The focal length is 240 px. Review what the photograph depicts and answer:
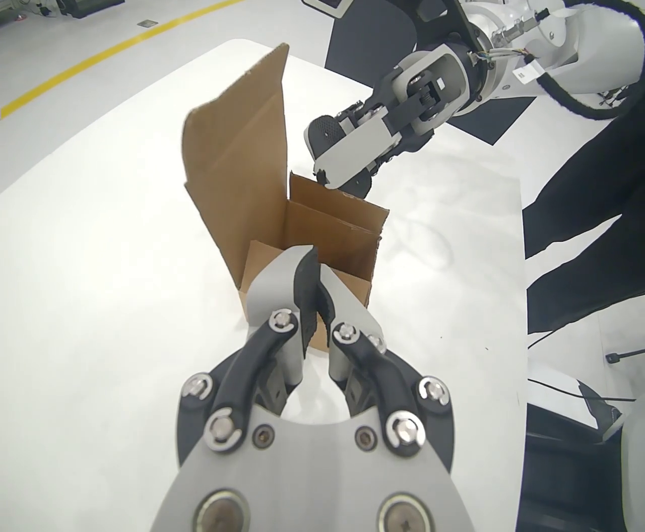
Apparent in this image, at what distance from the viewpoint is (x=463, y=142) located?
41.6cm

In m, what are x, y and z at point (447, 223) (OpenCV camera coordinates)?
(0.181, -0.061, 0.322)

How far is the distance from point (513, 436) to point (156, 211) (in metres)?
0.427

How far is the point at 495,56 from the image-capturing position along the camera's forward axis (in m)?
0.152

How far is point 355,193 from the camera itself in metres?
0.168

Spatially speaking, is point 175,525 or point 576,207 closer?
point 175,525

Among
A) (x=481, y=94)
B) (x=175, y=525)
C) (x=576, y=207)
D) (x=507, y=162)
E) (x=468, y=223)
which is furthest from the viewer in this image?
(x=576, y=207)

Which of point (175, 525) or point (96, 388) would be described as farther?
point (96, 388)

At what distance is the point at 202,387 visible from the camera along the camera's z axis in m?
0.074

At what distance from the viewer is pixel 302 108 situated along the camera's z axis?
0.373 metres

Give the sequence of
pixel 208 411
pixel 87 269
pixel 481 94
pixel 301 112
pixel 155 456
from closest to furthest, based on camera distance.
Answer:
pixel 208 411, pixel 155 456, pixel 481 94, pixel 87 269, pixel 301 112

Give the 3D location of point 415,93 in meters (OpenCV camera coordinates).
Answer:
(0.057, -0.099, 0.131)

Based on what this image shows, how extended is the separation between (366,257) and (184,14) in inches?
110.45

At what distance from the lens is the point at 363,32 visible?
0.774 metres

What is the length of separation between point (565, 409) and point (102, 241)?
1.011 metres

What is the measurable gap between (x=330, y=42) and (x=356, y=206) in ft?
3.369

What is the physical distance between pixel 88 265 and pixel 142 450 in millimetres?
171

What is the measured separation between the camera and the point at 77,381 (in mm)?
179

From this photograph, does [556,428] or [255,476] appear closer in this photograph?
[255,476]

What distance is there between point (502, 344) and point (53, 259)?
1.535 ft

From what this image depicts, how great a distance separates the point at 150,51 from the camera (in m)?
1.461

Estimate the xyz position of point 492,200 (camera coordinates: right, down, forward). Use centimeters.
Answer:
(27.5, -10.5, 36.1)

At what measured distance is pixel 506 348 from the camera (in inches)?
10.01
